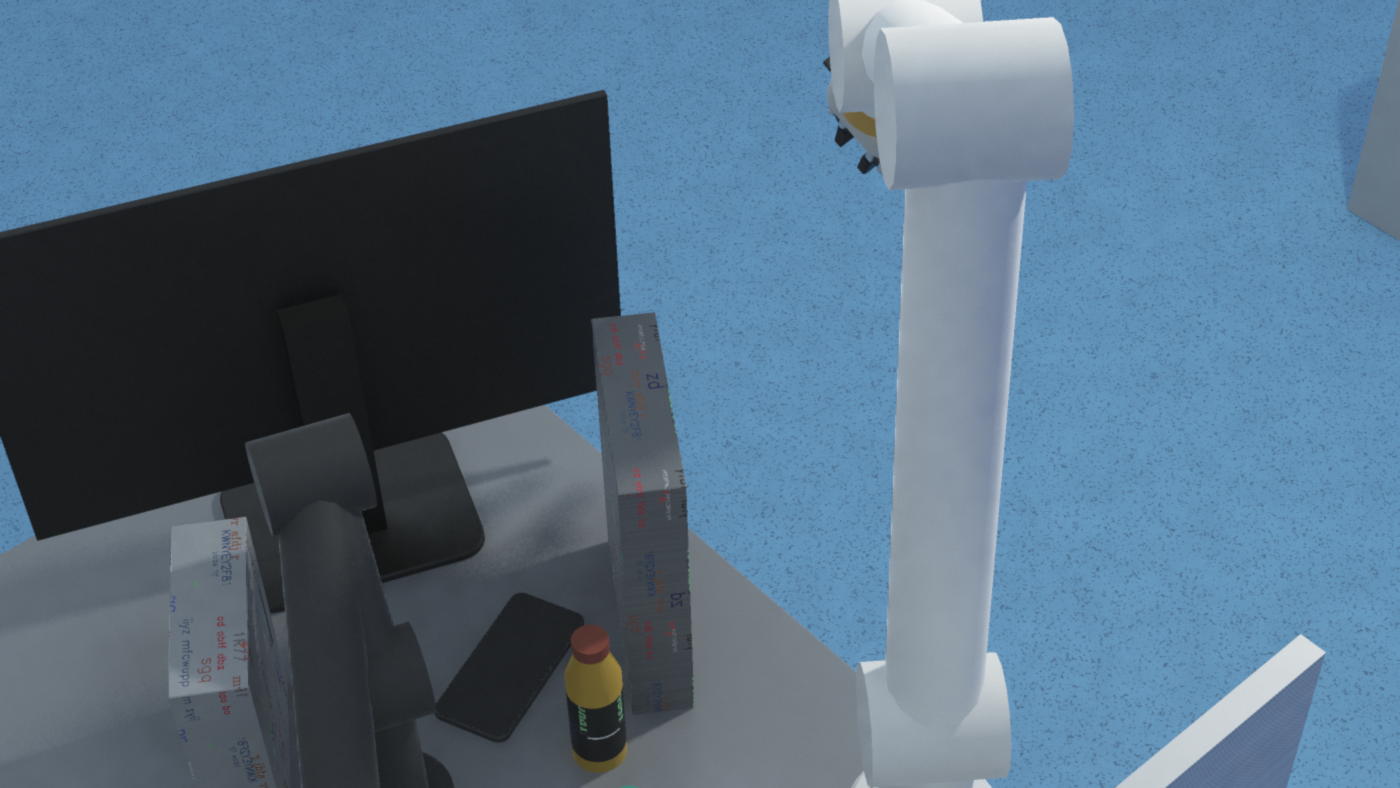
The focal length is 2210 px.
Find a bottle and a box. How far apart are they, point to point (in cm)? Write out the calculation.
Bottle: pixel (595, 702), depth ≈ 177.1 cm
Box: pixel (645, 511), depth ≈ 170.0 cm
Gap in the image plane ≈ 16.2 cm
Depth gap = 177.1 - 170.0 = 7.1 cm
Distance = √(gap in the image plane² + depth gap²) = √(16.2² + 7.1²) = 17.7 cm
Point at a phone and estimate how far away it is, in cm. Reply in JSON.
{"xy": [508, 667], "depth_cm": 190.9}
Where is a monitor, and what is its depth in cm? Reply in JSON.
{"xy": [311, 326], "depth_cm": 182.6}
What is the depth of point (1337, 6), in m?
3.999
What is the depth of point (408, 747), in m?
1.713
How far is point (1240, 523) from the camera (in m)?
3.130
